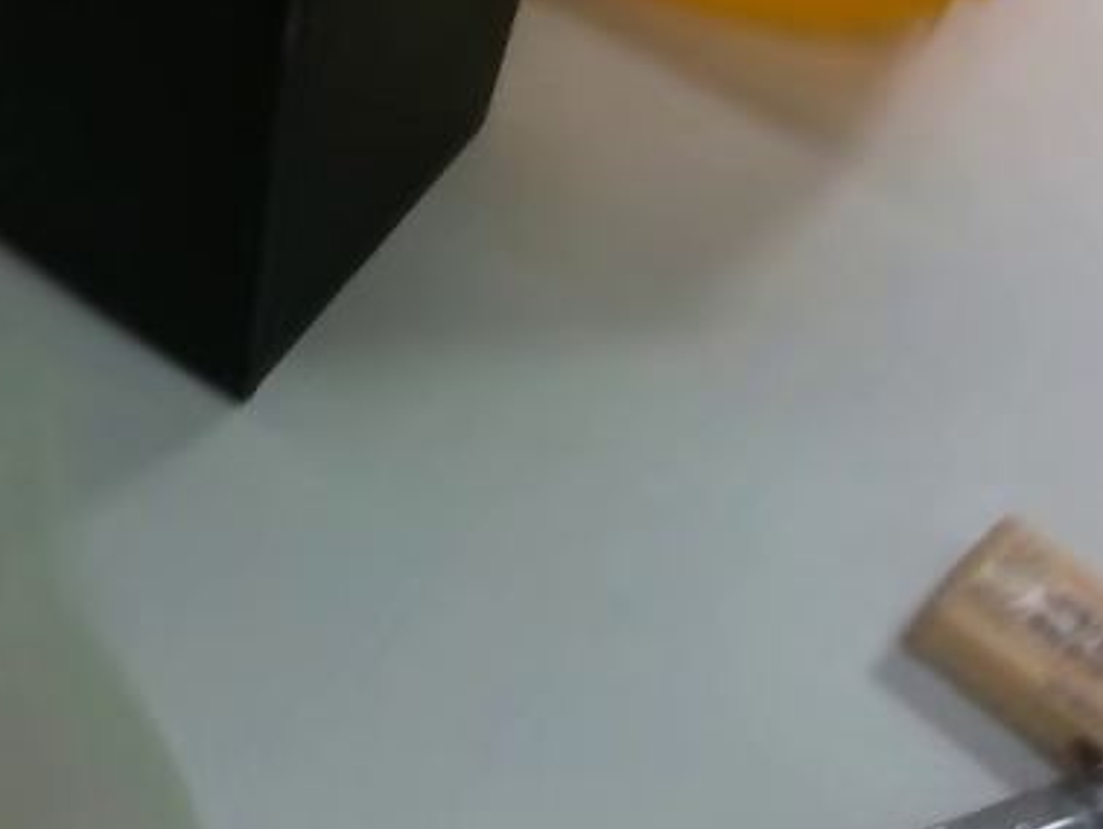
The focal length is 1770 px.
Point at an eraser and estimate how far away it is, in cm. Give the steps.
Pixel: (1046, 634)
Edges: (992, 719), (1098, 580)
Apparent span = √((1098 - 992)² + (719 - 580)²) = 175 px
Actual span ≈ 2.6 cm
Distance = focal length · actual span / apparent span = 1770 · 2.6 / 175 = 26.3 cm
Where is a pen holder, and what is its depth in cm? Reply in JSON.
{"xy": [185, 48], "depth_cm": 21.4}
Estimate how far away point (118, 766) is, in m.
0.251
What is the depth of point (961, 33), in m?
0.325
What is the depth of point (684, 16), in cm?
32.2
